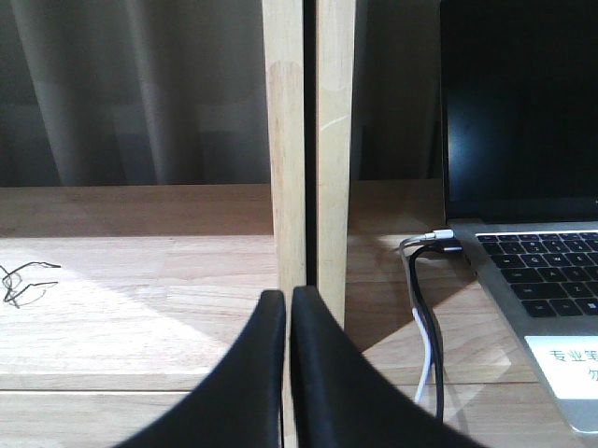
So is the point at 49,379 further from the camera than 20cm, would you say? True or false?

True.

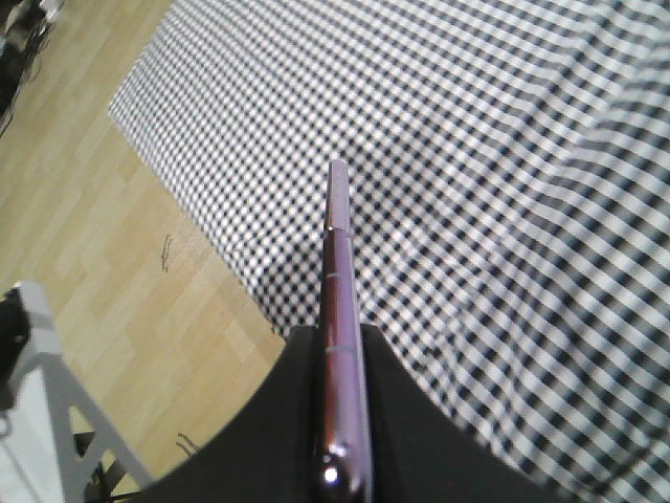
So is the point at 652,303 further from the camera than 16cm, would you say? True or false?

True.

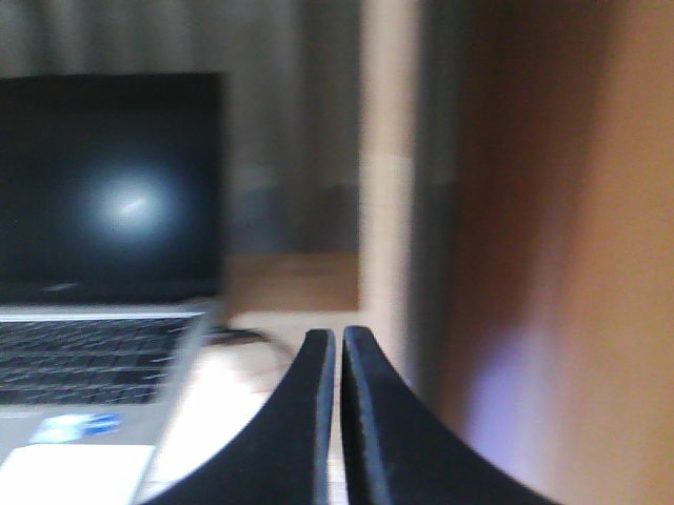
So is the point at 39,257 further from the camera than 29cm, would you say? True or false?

True.

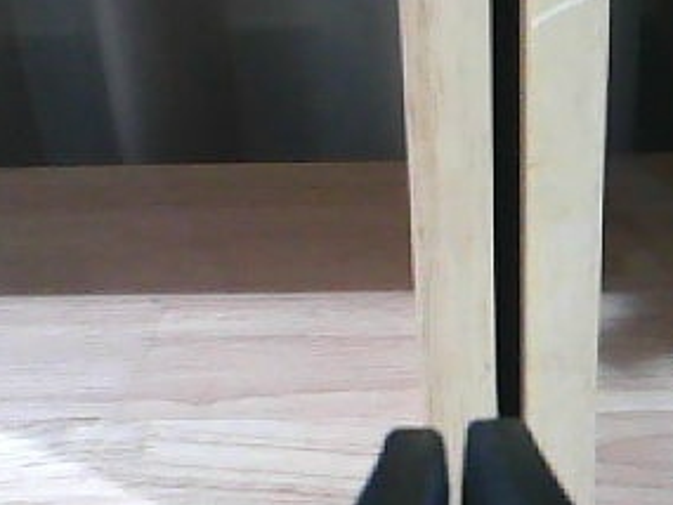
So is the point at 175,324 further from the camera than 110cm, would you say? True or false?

False.

